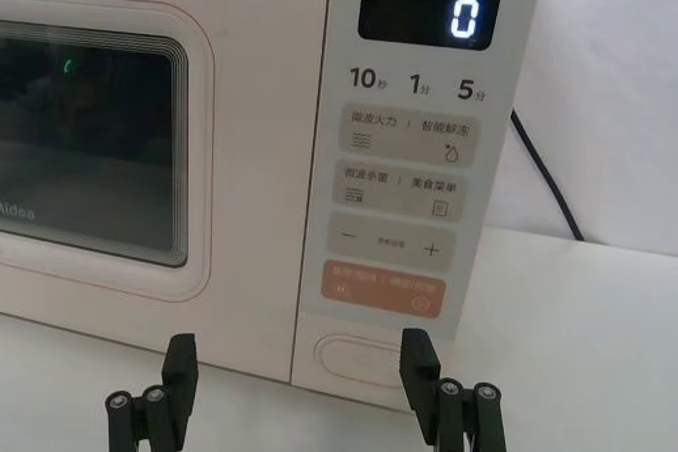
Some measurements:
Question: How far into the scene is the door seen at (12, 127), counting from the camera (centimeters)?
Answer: About 28.5 centimeters.

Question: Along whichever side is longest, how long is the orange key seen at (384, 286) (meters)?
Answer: About 0.059 meters.

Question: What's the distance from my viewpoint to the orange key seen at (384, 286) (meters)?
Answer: About 0.254 meters.

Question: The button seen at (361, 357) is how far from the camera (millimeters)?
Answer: About 272 millimeters.

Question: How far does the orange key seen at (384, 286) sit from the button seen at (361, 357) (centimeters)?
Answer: About 4.6 centimeters.

